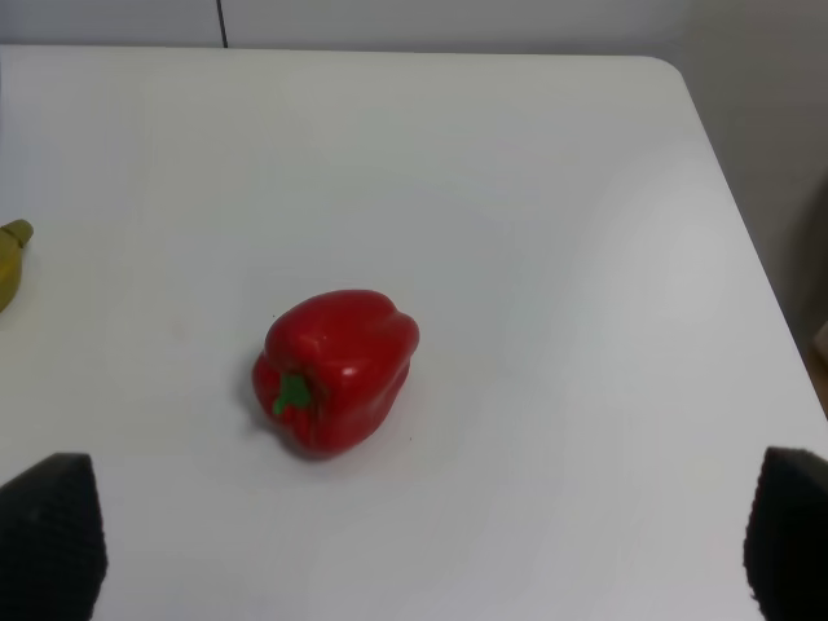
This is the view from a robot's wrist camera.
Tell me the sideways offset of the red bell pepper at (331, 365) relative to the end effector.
left 4 cm

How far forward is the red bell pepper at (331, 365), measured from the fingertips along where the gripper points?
24 cm

